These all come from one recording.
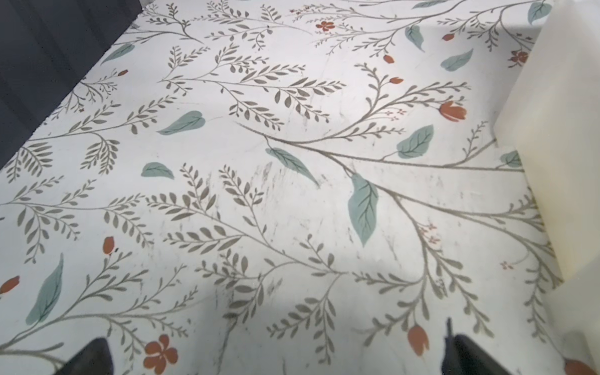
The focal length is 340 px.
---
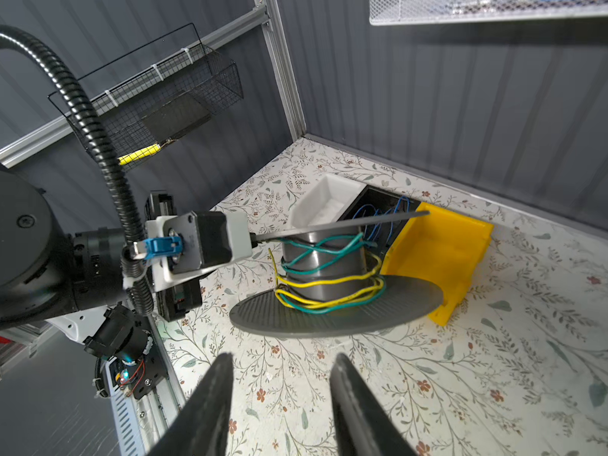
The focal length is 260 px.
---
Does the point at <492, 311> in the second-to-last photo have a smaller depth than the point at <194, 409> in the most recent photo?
no
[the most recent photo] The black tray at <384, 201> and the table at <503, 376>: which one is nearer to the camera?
the table
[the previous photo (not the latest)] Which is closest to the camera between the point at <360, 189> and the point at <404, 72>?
the point at <360, 189>
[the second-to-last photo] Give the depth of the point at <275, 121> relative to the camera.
about 0.220 meters
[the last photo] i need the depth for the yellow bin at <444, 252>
about 0.537 meters
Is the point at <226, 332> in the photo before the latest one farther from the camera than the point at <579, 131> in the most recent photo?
no
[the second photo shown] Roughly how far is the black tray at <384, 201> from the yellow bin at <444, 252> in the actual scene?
about 0.148 meters
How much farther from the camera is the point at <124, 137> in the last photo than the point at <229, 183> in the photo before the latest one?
0.418 meters
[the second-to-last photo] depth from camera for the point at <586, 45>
about 0.126 meters
